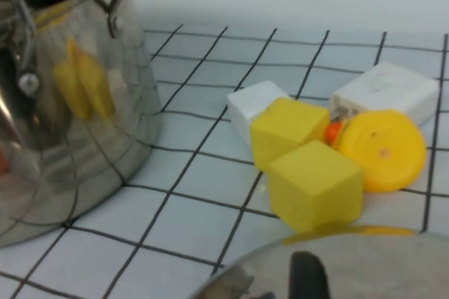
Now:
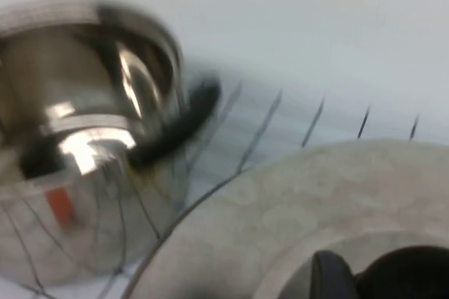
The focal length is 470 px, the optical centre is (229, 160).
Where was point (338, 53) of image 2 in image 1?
out of view
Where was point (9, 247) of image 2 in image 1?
out of view
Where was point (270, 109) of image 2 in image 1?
[262, 40]
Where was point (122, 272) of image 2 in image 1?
[74, 226]
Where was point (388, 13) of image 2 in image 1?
out of view
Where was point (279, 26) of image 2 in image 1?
out of view
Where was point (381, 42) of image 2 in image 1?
out of view
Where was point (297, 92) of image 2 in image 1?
[292, 15]
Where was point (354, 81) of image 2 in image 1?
out of view
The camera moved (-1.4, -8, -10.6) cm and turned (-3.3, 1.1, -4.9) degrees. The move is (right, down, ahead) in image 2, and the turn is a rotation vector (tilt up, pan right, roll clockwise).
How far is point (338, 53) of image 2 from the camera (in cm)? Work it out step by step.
Match in image 1: out of view, so can't triangulate
Estimated depth ≈ 49.6 cm
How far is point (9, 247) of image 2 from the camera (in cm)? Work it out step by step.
Match in image 1: out of view, so can't triangulate
Estimated depth ≈ 34.1 cm
